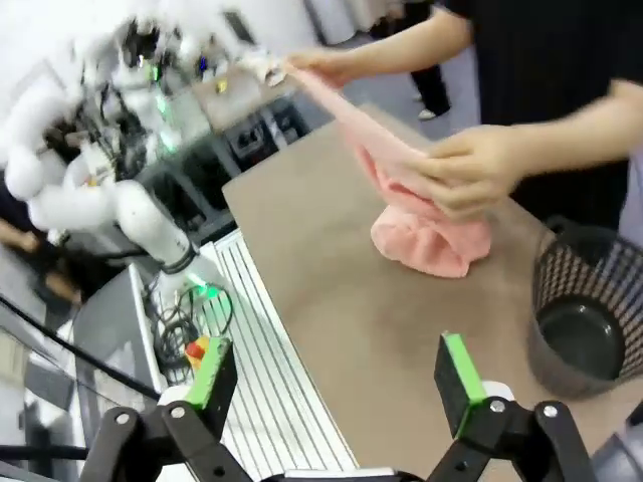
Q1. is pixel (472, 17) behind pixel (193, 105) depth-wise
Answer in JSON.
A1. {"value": false}

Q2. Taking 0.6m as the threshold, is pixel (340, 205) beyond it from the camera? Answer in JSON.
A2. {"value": true}

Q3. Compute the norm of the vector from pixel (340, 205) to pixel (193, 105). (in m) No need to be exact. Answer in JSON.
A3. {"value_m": 1.79}

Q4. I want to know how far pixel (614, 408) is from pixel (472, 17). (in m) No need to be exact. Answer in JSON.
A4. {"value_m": 0.80}

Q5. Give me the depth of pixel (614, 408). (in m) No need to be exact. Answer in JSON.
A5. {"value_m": 0.44}

